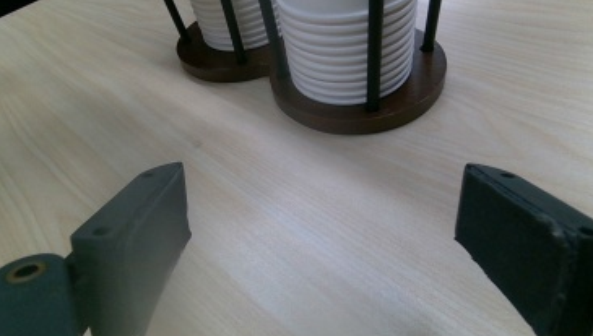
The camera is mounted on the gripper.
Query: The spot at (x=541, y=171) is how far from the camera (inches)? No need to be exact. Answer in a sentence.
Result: The range from the camera to the spot at (x=541, y=171) is 6 inches.
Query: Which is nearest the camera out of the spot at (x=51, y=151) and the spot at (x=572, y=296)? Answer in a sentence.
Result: The spot at (x=51, y=151) and the spot at (x=572, y=296) differ in depth, and the closer of them is the spot at (x=572, y=296).
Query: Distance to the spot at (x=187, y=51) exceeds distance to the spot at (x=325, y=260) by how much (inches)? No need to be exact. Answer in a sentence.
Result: With the spot at (x=325, y=260) set to zero depth, the spot at (x=187, y=51) sits at 5 inches.
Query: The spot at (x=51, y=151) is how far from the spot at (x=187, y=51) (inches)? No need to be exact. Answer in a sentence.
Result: The 3D distance between the spot at (x=187, y=51) and the spot at (x=51, y=151) comes to 5 inches.
